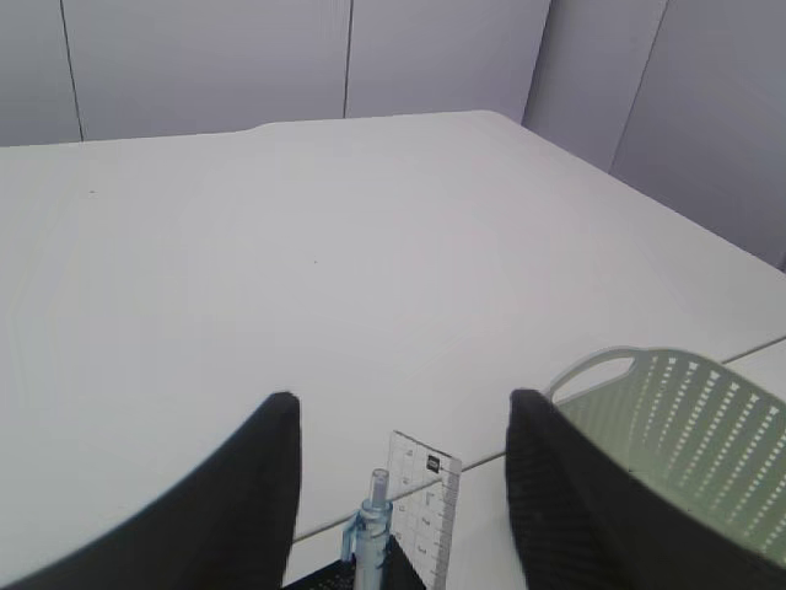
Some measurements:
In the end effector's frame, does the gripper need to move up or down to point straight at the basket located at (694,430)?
down

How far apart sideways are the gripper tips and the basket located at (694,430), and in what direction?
184 millimeters right

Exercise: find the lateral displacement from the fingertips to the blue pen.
12 millimeters left

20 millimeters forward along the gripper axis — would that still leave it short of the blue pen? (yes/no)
yes

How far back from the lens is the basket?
approx. 382 millimeters

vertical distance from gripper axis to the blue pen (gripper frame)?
77 millimeters down

